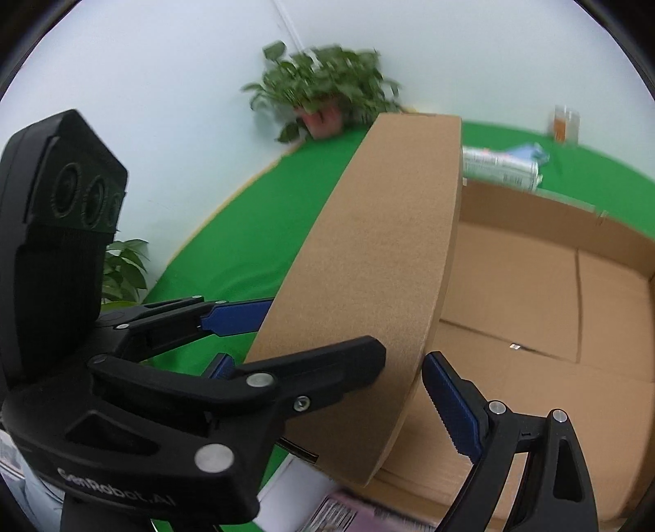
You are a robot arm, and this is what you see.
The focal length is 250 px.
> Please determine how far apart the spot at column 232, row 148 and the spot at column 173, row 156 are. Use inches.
7.9
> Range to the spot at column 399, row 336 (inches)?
4.8
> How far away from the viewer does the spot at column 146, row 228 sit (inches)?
22.8
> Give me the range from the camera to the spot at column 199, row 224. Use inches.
27.9
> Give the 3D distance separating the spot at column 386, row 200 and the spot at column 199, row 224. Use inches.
28.0
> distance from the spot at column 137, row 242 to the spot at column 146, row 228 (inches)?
2.1
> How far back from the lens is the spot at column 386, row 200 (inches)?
6.5
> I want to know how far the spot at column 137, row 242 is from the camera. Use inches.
21.9
